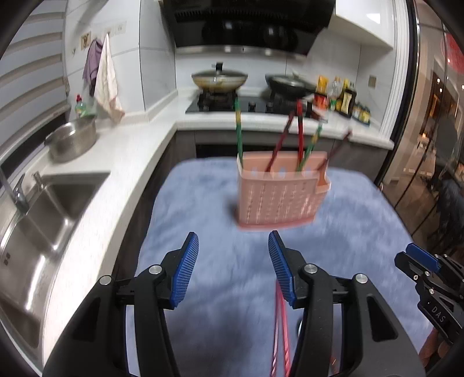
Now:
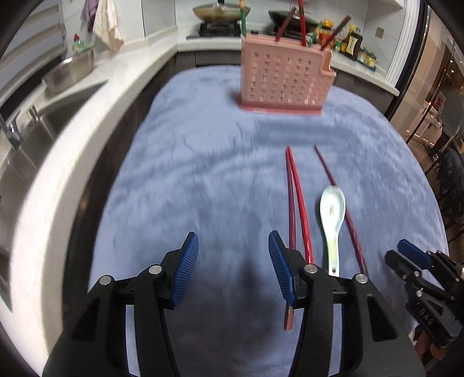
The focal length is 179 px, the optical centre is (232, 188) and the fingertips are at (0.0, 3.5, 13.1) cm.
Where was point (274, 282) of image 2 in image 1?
out of view
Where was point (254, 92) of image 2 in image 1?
[250, 214]
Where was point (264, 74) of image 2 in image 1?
[260, 200]
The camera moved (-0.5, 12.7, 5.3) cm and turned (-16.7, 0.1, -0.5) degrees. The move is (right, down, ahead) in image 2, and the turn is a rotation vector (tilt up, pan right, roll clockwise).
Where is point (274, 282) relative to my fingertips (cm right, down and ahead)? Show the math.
In image 1: out of view, so can't triangulate
Estimated depth ≈ 16.2 cm
Right of the camera ≈ 4.3 cm
Down from the camera ≈ 9.7 cm
From the fingertips = (right, down, depth) - fingertips = (4.3, 9.7, 16.2) - (0.0, 3.5, 13.1) = (4.3, 6.2, 3.1) cm
Between the fingers? no
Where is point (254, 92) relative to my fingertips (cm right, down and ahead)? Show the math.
In image 1: (250, 214)
Lens distortion: too large to triangulate
Estimated depth ≈ 29.4 cm
Right of the camera ≈ 4.1 cm
Down from the camera ≈ -17.6 cm
From the fingertips = (right, down, depth) - fingertips = (4.1, -17.6, 29.4) - (0.0, 3.5, 13.1) = (4.1, -21.1, 16.3) cm
Between the fingers? no
